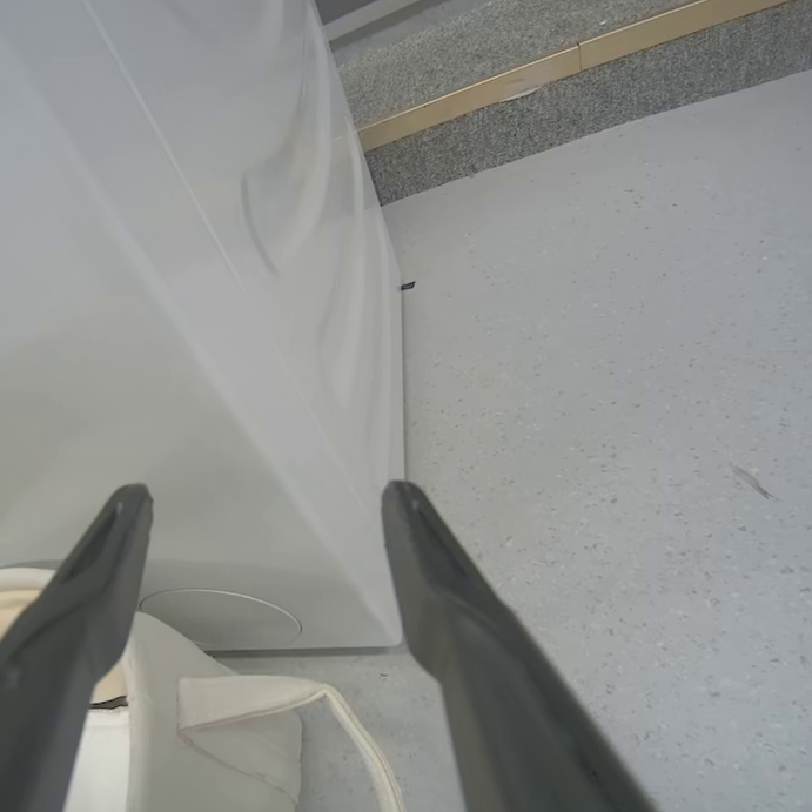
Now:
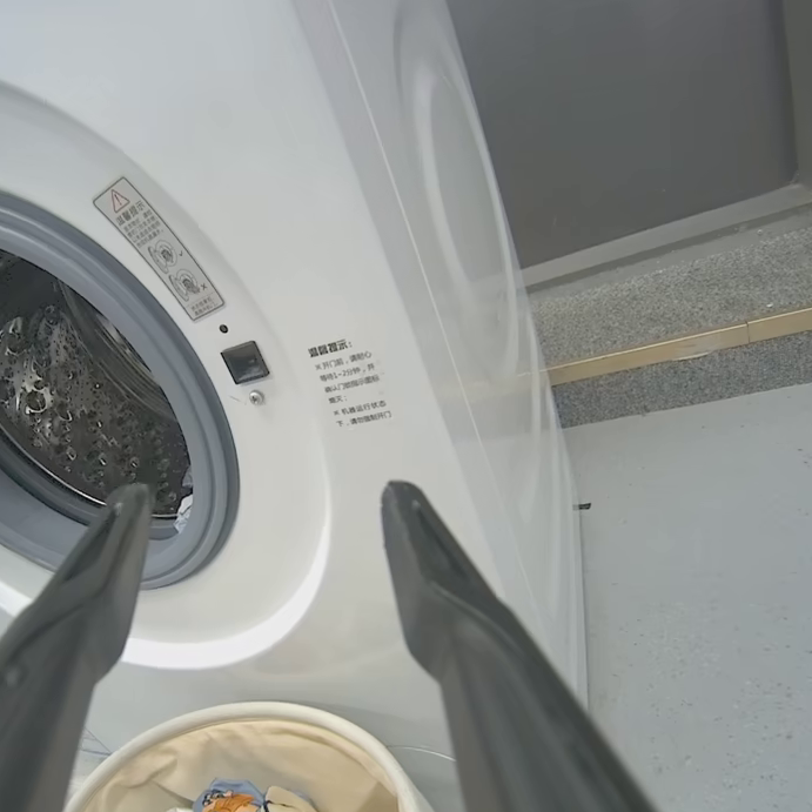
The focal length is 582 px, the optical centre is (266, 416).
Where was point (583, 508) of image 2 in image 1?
[406, 288]
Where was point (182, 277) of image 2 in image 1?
out of view
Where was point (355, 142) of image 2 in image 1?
out of view
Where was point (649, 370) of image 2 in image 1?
[476, 119]
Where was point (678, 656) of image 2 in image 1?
[501, 430]
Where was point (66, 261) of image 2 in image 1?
out of view
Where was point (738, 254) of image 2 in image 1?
out of view
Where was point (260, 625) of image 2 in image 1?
out of view
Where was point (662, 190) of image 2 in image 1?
out of view
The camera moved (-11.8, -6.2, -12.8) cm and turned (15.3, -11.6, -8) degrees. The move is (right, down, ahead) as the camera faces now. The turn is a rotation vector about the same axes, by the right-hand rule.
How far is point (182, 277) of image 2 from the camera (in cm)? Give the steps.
Match in image 1: out of view, so can't triangulate
Depth ~ 32.1 cm
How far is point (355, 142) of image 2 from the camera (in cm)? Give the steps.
Match in image 1: out of view, so can't triangulate
Depth ~ 25.0 cm
